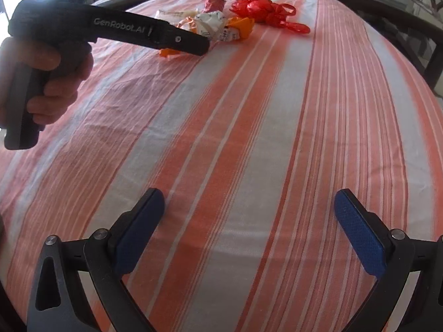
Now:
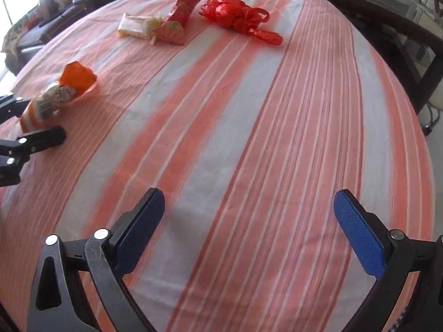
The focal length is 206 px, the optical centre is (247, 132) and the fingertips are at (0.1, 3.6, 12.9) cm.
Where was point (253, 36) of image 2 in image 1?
[284, 27]
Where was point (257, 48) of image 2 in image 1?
[289, 38]
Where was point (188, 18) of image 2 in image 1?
[221, 15]
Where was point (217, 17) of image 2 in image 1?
[249, 12]
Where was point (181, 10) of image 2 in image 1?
[215, 6]
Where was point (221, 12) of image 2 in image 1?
[254, 8]
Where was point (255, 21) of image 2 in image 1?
[284, 14]
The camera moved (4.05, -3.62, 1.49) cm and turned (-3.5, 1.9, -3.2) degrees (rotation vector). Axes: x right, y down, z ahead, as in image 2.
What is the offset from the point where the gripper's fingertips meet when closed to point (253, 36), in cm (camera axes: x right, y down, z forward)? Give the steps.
In image 1: (284, 27)
Lens distortion: too large to triangulate
Depth by eye ≈ 22.5 cm
Right of the camera ≈ 0.7 cm
Down from the camera ≈ -11.4 cm
From the fingertips = (right, down, depth) − fingertips = (0.7, -11.4, 22.5) − (0.1, 3.6, 12.9) = (0.6, -15.0, 9.6) cm
If I closed now, would that point be between the fingertips? no
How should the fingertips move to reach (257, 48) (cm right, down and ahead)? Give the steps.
In image 1: (289, 38)
Lens distortion: too large to triangulate
Depth by eye ≈ 21.2 cm
Right of the camera ≈ 1.1 cm
Down from the camera ≈ -9.2 cm
From the fingertips = (right, down, depth) − fingertips = (1.1, -9.2, 21.2) − (0.1, 3.6, 12.9) = (1.0, -12.8, 8.3) cm
If I closed now, would that point be between the fingertips? no
